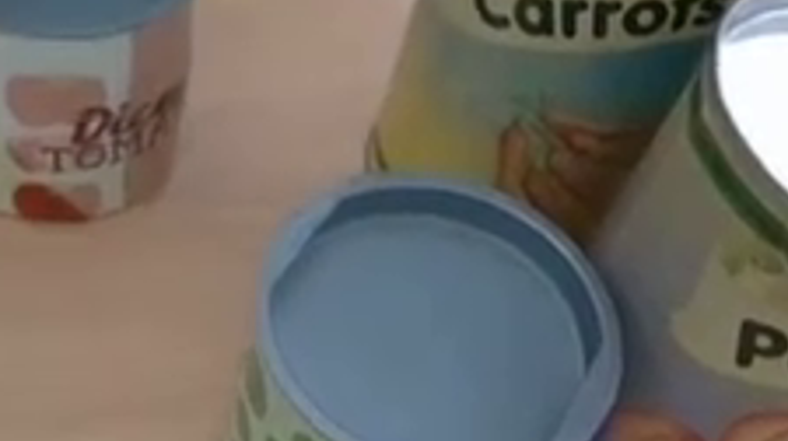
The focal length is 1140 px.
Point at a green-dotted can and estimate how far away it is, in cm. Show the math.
Location: (432, 365)
Edge pixels: (251, 359), (586, 437)
Size in pixels = √((586 − 251)² + (437 − 359)²) = 344 px
True size ≈ 5.4 cm
Depth = focal length × true size ÷ size in pixels = 1140 × 5.4 ÷ 344 = 17.9 cm
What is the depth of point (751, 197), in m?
0.16
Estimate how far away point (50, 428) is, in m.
0.23
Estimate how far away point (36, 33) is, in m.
0.21
